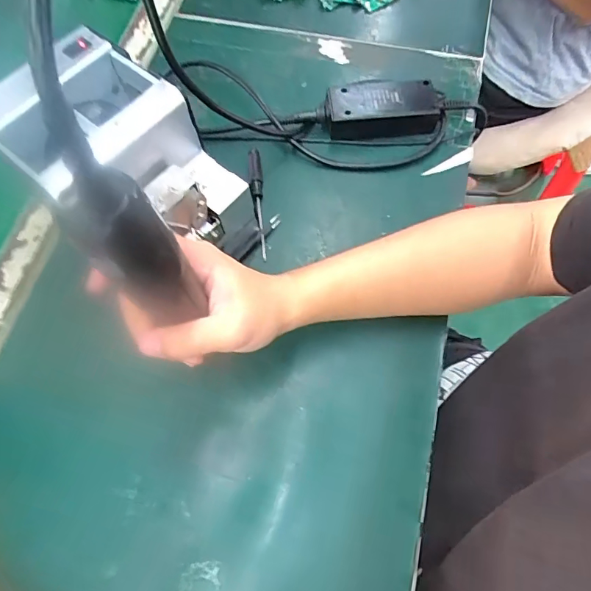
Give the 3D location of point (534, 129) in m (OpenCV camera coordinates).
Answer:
(0.448, -0.311, 0.813)

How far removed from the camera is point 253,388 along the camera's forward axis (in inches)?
14.85

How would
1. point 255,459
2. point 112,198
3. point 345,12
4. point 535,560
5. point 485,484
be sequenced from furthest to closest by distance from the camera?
point 345,12 > point 255,459 > point 485,484 > point 535,560 > point 112,198

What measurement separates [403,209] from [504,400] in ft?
0.689

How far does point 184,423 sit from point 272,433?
76mm

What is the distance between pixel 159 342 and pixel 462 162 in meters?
0.377

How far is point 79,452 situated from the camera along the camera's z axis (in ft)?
1.202

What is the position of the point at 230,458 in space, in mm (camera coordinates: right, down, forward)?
(-54, 134, 358)

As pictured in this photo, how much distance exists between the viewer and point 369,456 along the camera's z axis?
0.361m

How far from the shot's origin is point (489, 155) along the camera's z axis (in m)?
0.844

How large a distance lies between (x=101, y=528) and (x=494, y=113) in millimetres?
881

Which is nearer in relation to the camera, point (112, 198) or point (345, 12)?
point (112, 198)

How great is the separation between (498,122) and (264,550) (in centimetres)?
83.8

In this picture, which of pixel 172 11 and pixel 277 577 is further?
pixel 172 11

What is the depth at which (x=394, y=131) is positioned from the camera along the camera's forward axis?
18.69 inches

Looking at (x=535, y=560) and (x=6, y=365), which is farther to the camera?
(x=6, y=365)

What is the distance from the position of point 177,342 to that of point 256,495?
0.161 metres

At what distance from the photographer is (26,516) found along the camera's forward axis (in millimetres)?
344

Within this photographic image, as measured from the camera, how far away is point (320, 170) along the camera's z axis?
466 mm

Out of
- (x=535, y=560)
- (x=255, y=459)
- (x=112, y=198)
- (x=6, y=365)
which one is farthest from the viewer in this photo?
(x=6, y=365)

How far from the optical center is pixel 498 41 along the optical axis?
28.53 inches

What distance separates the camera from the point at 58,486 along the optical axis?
0.356 metres

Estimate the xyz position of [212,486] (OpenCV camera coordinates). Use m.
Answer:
(-0.067, 0.155, 0.352)
